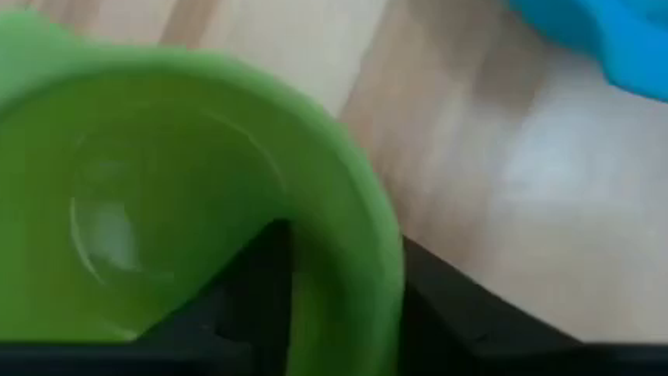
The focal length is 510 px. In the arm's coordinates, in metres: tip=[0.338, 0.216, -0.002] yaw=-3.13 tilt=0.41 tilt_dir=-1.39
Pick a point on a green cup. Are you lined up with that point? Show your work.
Green cup: at (120, 199)
Spot straight below the gripper: (330, 245)
Offset right in the picture ≈ -0.043 m
Offset up in the picture ≈ 0.010 m
Picture right, in the arm's axes = (cos(yaw), sin(yaw)) = (cos(-3.13), sin(-3.13)) = (-1.000, -0.012)
Picture up, in the arm's axes = (-sin(yaw), cos(yaw)) = (0.012, -1.000)
Move = offset right · picture right + offset up · picture up = -0.043 · (-1.000, -0.012) + 0.010 · (0.012, -1.000) = (0.043, -0.009) m
Goal = tip + move = (0.338, 0.216) + (0.043, -0.009) = (0.381, 0.207) m
Distance to move = √(0.043² + (-0.009)²) = 0.044 m
Lined up (within 0.02 m)? 0.044 ≥ 0.02, so no
